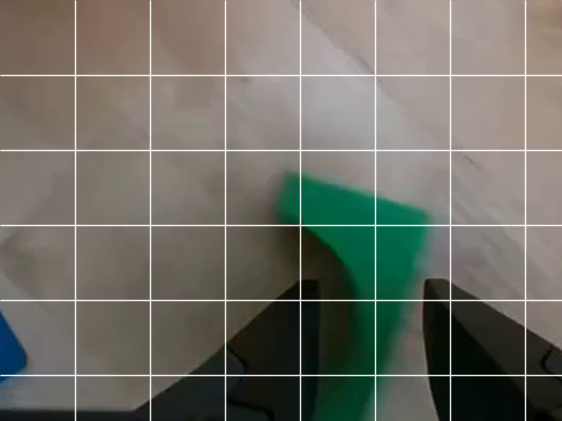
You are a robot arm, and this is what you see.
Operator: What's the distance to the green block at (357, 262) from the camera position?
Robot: 114 mm
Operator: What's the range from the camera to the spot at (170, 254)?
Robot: 130 mm
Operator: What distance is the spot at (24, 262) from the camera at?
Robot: 131 mm
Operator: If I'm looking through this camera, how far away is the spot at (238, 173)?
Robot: 129 mm
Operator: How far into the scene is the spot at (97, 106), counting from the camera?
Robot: 129 mm
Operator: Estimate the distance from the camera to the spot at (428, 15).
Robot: 126 mm
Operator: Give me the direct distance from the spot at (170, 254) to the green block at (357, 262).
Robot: 45 mm
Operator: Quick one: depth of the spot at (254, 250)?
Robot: 129 mm
